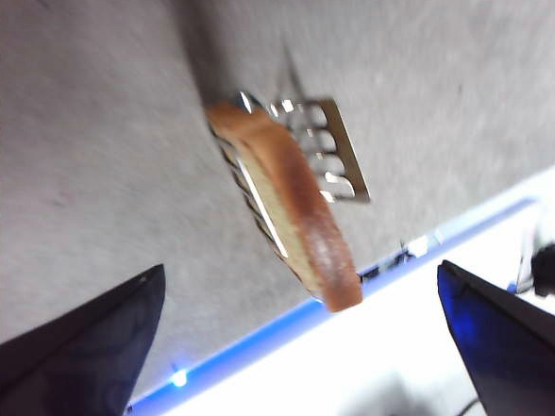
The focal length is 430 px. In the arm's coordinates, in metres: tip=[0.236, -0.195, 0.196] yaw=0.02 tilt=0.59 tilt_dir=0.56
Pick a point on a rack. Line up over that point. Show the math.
Rack: at (319, 147)
Spot straight below the gripper: (162, 218)
Offset right in the image ≈ 0.123 m
Offset up in the image ≈ 0.049 m
Image right, in the arm's axes = (cos(yaw), sin(yaw)) = (cos(0.02), sin(0.02)) = (1.000, 0.020)
Image up, in the arm's axes = (-sin(yaw), cos(yaw)) = (-0.020, 1.000)
Move = offset right * image right + offset up * image up = 0.123 * (1.000, 0.020) + 0.049 * (-0.020, 1.000) = (0.122, 0.051) m
New position = tip + move = (0.236, -0.195) + (0.122, 0.051) = (0.358, -0.144) m
Length of the move = sqrt(0.122^2 + 0.051^2) = 0.132 m
Already lined up (within 0.02 m)? 0.132 >= 0.02, so no
